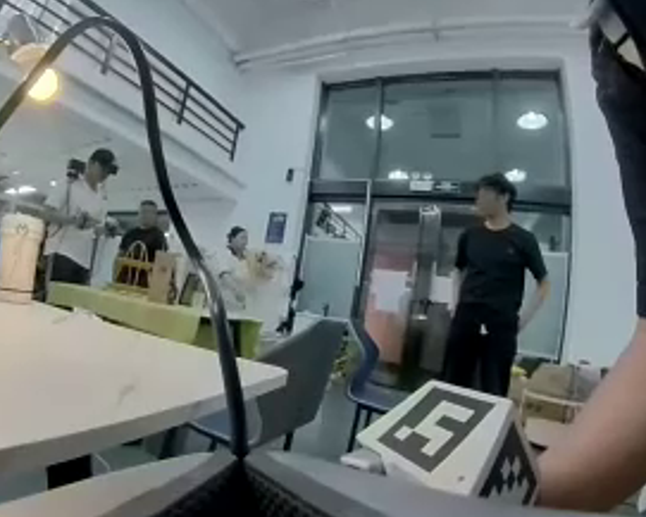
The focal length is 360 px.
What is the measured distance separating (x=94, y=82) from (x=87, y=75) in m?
0.098

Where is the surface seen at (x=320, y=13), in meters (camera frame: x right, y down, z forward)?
(0.107, -3.754, 5.077)

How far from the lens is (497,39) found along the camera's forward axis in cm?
451.9

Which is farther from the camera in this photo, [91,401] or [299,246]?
[299,246]

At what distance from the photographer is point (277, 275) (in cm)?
475.4

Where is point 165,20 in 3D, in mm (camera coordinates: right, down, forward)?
(-1896, -3187, 3989)

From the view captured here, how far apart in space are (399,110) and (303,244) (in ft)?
7.864

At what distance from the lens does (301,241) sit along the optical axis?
5254 mm

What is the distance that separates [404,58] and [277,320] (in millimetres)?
4049

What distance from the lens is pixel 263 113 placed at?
5542 mm

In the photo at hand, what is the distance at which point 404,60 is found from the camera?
193.15 inches

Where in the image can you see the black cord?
(220, 329)

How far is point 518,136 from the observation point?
459.7 centimetres

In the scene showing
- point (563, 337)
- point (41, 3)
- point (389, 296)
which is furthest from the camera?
point (389, 296)

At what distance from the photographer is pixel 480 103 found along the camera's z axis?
190.41 inches

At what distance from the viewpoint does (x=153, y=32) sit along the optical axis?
3.823m

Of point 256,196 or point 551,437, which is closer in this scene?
point 551,437

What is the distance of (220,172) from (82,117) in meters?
2.207
